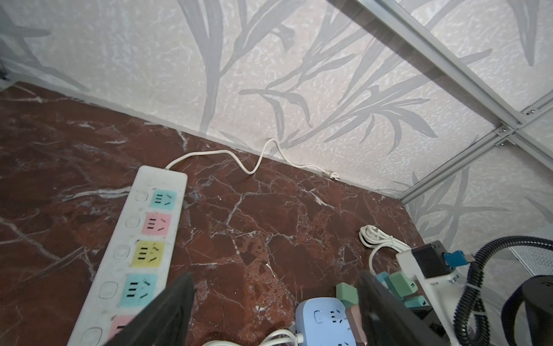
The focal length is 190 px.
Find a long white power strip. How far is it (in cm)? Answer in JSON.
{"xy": [140, 239], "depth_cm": 27.8}
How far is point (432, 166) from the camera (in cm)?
71.1
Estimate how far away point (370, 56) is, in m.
0.431
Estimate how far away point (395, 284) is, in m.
0.422
